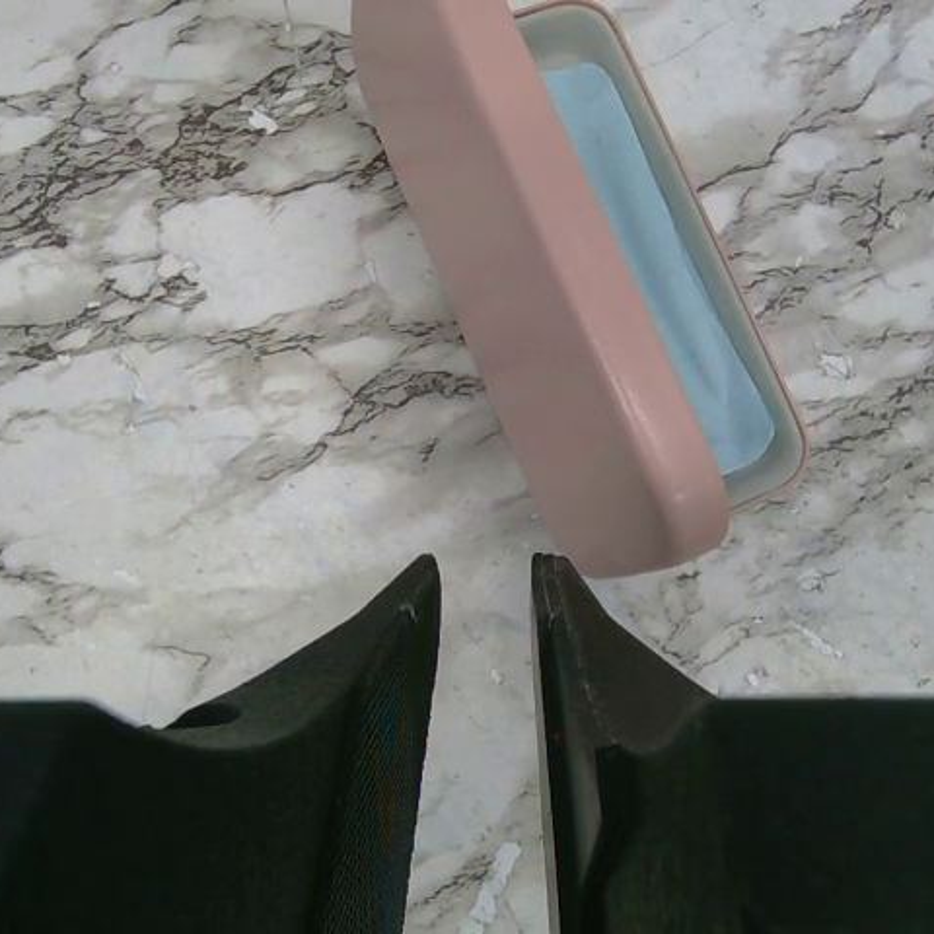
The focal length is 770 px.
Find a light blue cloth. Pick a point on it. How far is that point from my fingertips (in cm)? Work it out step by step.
Where the fingertips would meet: pixel (485, 572), depth ≈ 14.9 cm
Light blue cloth: pixel (738, 427), depth ≈ 23.1 cm
Ahead = object depth - fingertip depth = 23.1 - 14.9 = 8.2 cm
Right of the fingertips ≈ 7.3 cm
Down from the fingertips ≈ -3.4 cm
Straight-line distance = √(ahead² + right² + down²) = √(8.2² + 7.3² + (-3.4)²) = 11.5 cm
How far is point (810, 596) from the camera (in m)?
0.230
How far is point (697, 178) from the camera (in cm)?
24.4
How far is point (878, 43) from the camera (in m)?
0.258
